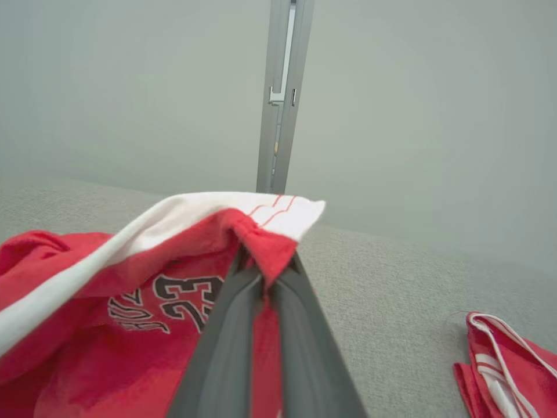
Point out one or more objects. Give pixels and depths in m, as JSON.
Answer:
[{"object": "striped cloth", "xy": [523, 372], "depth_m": 0.225}]

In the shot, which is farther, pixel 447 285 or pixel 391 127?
pixel 391 127

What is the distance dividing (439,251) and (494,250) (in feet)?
1.411

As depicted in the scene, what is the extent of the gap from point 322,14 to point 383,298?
512 mm

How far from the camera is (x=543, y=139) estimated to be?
597 mm

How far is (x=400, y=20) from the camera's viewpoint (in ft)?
1.725

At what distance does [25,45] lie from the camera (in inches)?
23.62

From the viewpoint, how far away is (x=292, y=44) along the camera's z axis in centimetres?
56.5

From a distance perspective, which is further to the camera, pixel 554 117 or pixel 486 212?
pixel 486 212

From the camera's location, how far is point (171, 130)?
0.669 m

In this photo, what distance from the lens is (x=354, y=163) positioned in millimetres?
669

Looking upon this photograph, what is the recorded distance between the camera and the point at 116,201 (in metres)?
0.396

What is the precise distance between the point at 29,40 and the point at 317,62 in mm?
660

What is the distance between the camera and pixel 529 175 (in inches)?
24.92

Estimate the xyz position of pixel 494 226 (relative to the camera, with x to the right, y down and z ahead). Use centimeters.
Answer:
(49.9, 4.0, 69.4)

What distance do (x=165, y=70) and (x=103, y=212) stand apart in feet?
1.275

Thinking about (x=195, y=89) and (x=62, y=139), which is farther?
(x=62, y=139)

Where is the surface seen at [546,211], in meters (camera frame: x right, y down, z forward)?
(0.594, 0.004, 0.663)
